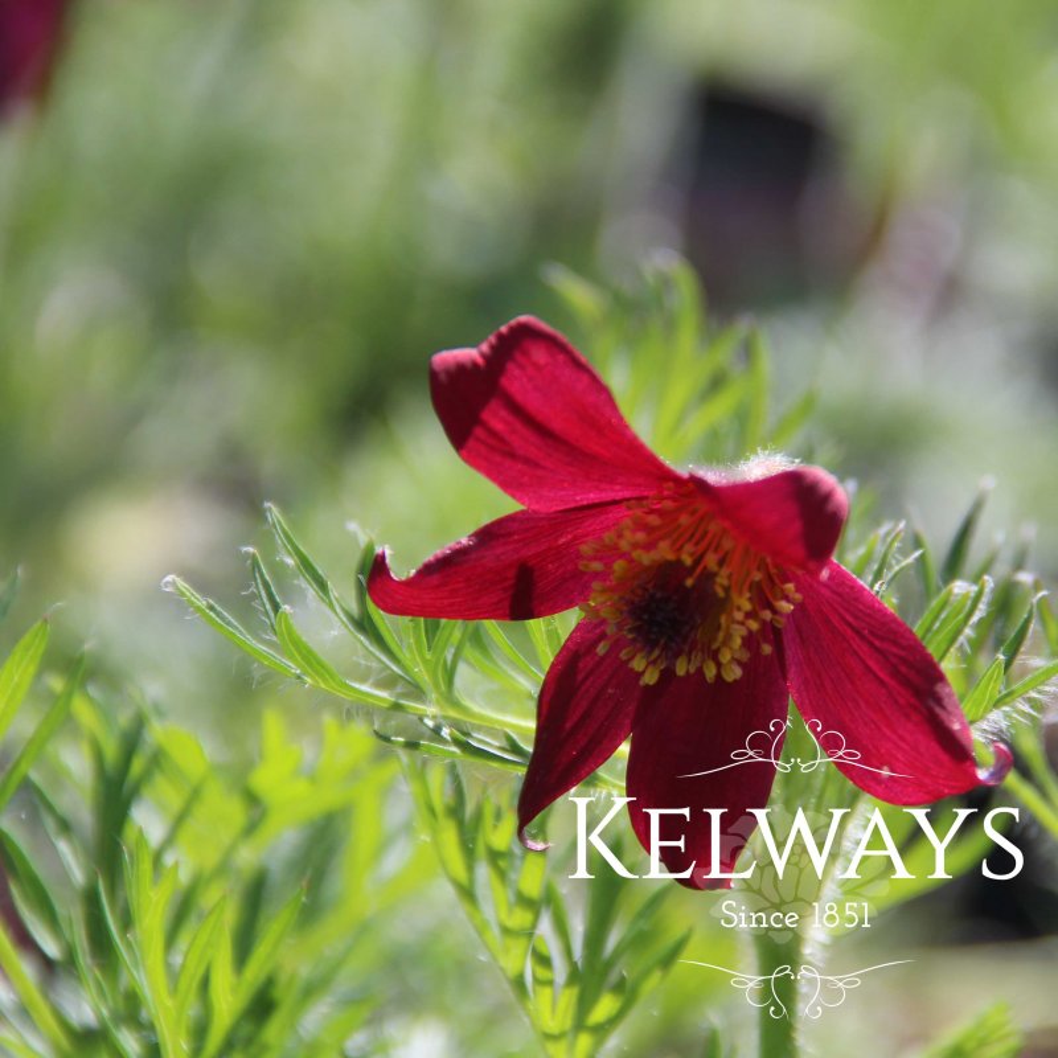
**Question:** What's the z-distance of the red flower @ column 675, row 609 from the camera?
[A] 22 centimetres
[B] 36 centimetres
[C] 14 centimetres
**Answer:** [A]

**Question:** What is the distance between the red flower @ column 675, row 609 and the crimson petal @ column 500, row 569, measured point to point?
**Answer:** 2 centimetres.

